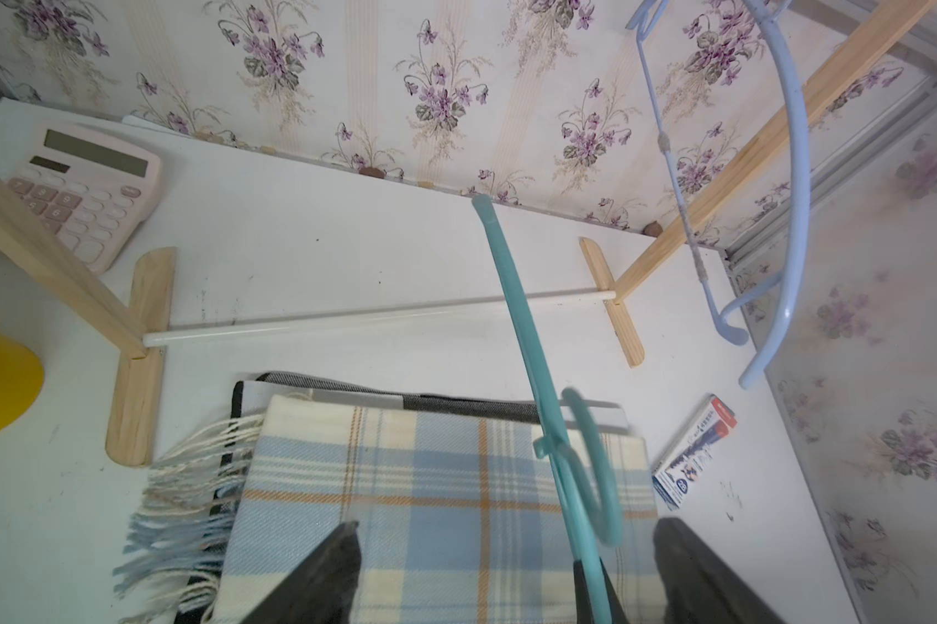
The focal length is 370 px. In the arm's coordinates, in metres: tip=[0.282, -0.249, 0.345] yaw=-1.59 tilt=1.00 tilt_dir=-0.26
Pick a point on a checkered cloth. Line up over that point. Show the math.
Checkered cloth: at (443, 484)
Where the gripper would land: (400, 536)
Offset right in the picture ≈ 0.037 m
Offset up in the picture ≈ 0.045 m
Picture right, in the arm's axes = (cos(yaw), sin(yaw)) = (cos(-1.59), sin(-1.59)) = (-0.019, -1.000)
Picture up, in the arm's axes = (-sin(yaw), cos(yaw)) = (1.000, -0.019)
Move = offset right * picture right + offset up * picture up = 0.037 * (-0.019, -1.000) + 0.045 * (1.000, -0.019) = (0.044, -0.038) m
New position = tip + move = (0.282, -0.249) + (0.044, -0.038) = (0.326, -0.287) m
Length of the move = sqrt(0.044^2 + (-0.038)^2) = 0.058 m
Already lined up (within 0.02 m)? 0.058 >= 0.02, so no
